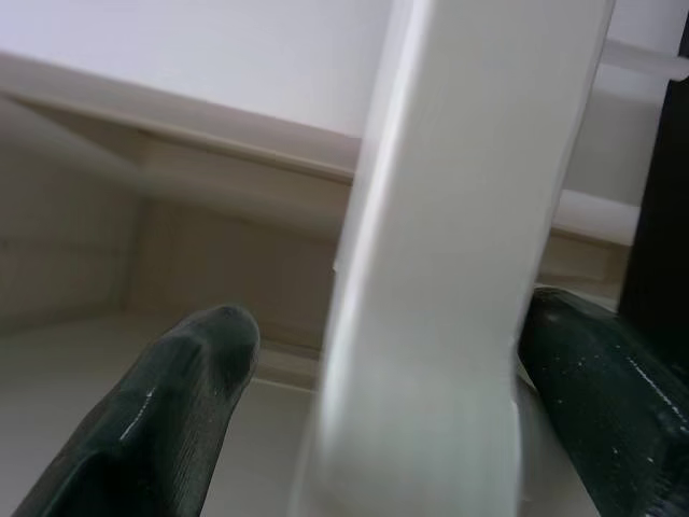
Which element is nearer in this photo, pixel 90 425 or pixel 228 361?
pixel 90 425

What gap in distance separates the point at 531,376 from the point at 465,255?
3.3cm

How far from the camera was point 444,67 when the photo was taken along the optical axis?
74mm

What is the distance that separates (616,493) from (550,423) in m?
0.023

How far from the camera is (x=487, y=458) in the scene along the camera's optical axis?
0.079 meters

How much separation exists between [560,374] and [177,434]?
0.067m

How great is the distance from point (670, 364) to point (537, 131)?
0.137 ft

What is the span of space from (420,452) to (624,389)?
0.114ft

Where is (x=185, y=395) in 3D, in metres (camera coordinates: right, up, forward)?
(-0.025, -0.021, 0.067)

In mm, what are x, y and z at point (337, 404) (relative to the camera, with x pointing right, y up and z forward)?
(-2, -27, 79)

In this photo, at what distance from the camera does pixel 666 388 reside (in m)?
0.061

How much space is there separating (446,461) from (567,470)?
0.033m

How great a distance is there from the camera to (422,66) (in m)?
0.075

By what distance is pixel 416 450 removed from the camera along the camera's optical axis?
0.255 ft

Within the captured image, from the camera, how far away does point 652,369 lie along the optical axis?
0.064 metres

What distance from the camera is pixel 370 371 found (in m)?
0.080

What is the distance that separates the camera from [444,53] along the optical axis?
7.4cm

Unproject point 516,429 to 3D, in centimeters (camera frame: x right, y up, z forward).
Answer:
(3.1, -3.2, 8.1)

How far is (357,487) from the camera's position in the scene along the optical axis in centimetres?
7.8
